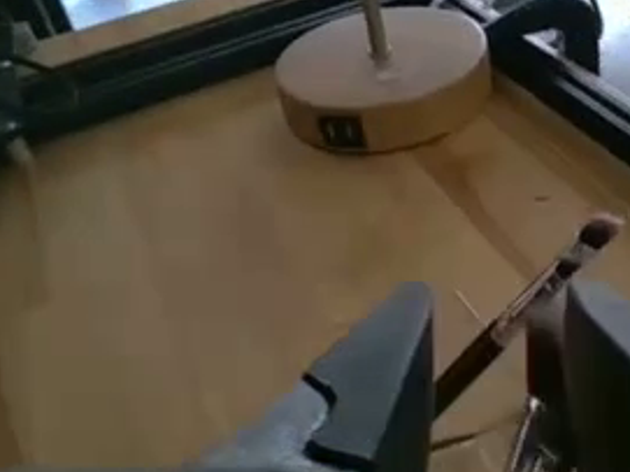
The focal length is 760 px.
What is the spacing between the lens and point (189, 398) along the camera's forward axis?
0.34 meters

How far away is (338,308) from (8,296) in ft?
0.59

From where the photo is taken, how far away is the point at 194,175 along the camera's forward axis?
0.48 meters

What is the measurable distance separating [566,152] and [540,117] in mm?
39

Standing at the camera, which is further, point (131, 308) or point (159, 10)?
point (159, 10)

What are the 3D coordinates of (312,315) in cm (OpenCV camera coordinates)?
(0.0, 3.7, 36.4)

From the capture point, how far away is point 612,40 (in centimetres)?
219.5

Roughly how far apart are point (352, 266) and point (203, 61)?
0.25 m

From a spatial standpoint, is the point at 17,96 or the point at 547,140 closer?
the point at 547,140

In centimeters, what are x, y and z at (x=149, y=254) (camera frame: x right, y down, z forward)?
(-8.6, 0.9, 42.7)

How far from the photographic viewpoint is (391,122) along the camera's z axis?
0.44 meters

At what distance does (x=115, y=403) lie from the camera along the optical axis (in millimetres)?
351

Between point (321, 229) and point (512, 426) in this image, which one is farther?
point (321, 229)

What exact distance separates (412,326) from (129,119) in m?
0.49

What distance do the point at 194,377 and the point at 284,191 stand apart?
0.433 ft

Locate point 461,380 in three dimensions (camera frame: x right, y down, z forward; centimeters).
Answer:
(4.4, 4.3, 22.4)

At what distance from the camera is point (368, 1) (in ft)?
1.50

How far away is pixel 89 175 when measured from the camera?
19.70 inches

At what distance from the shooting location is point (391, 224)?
401 millimetres

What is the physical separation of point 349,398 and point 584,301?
39 mm

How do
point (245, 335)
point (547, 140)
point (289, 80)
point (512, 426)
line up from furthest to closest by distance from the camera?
point (289, 80) → point (547, 140) → point (245, 335) → point (512, 426)

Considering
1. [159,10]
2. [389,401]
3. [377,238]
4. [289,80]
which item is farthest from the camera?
[159,10]

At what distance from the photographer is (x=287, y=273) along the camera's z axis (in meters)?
0.39
